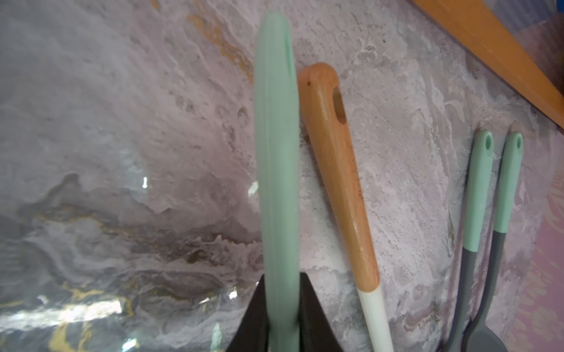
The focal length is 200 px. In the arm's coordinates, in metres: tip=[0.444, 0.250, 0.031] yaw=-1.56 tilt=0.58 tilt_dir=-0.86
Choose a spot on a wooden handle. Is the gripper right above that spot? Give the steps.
Wooden handle: pixel (335, 170)
Going straight down, the gripper lands at: (272, 269)
Error right in the picture ≈ 0.028 m
Error up in the picture ≈ 0.051 m
Picture right, in the arm's axes = (cos(yaw), sin(yaw)) = (cos(-1.56), sin(-1.56)) = (0.011, -1.000)
Picture up, in the arm's axes = (-sin(yaw), cos(yaw)) = (1.000, 0.011)
Move = error right × picture right + error up × picture up = 0.028 × (0.011, -1.000) + 0.051 × (1.000, 0.011) = (0.051, -0.027) m
New position = tip + move = (0.444, 0.250) + (0.051, -0.027) = (0.495, 0.223) m
Length of the move = √(0.051² + (-0.027)²) = 0.058 m
Lined up (within 0.02 m)? 0.058 ≥ 0.02, so no
